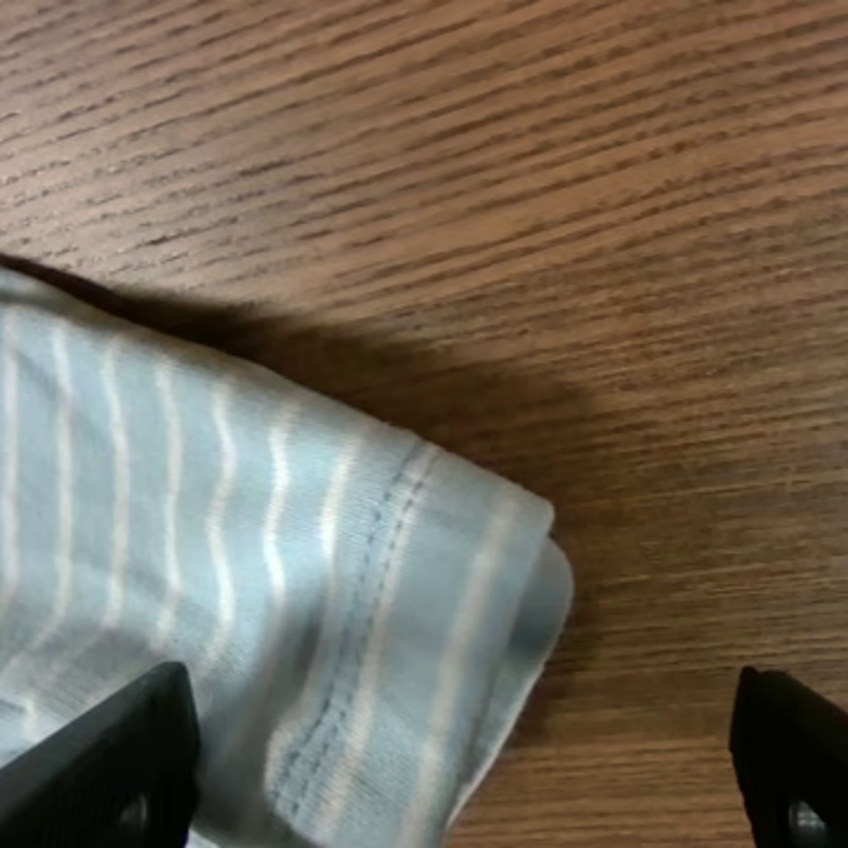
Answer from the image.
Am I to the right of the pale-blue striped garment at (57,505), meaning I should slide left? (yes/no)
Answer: yes
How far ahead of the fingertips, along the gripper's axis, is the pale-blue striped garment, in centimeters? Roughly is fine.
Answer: 4
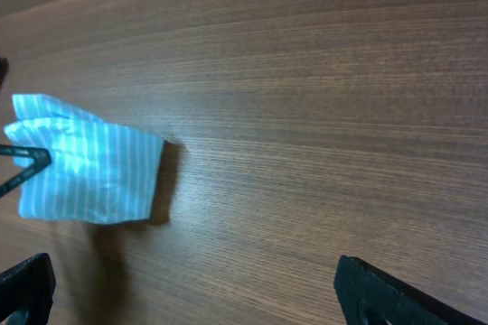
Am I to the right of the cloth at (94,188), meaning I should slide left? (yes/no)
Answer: yes
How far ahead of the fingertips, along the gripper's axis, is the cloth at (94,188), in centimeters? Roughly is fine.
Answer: 18
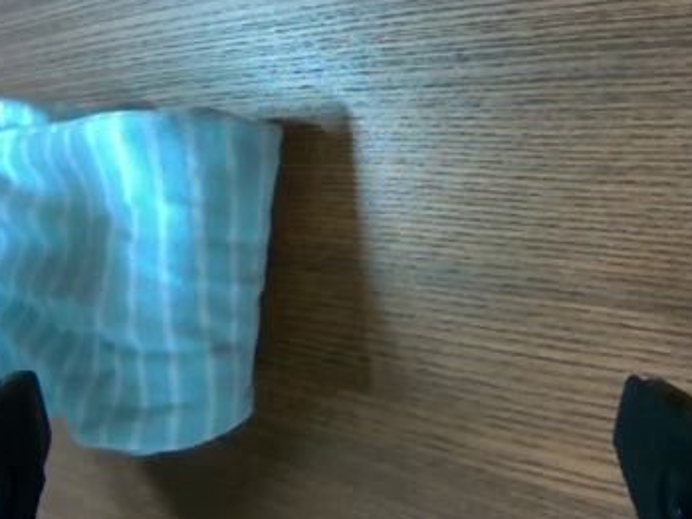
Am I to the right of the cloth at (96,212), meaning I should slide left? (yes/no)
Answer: yes
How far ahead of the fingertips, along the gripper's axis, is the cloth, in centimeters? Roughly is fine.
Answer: 10
